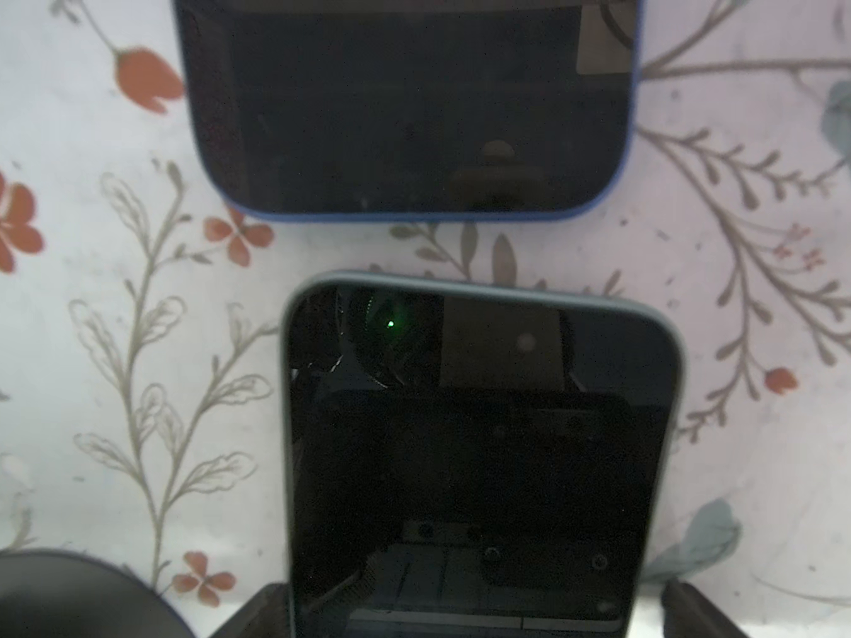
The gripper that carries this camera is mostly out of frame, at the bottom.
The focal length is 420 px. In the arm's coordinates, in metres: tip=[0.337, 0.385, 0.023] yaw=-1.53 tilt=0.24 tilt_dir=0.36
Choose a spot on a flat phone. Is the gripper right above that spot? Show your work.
Flat phone: pixel (477, 459)
Where the gripper would land: (475, 607)
Error right in the picture ≈ 0.000 m
Error up in the picture ≈ 0.034 m
Picture right, in the arm's axes = (cos(yaw), sin(yaw)) = (cos(-1.53), sin(-1.53)) = (0.041, -0.999)
Picture up, in the arm's axes = (-sin(yaw), cos(yaw)) = (0.999, 0.041)
Move = error right × picture right + error up × picture up = 0.000 × (0.041, -0.999) + 0.034 × (0.999, 0.041) = (0.034, 0.001) m
New position = tip + move = (0.337, 0.385) + (0.034, 0.001) = (0.371, 0.386) m
Distance to move = √(0.034² + 0.001²) = 0.034 m
Lined up (within 0.02 m)? 0.034 ≥ 0.02, so no
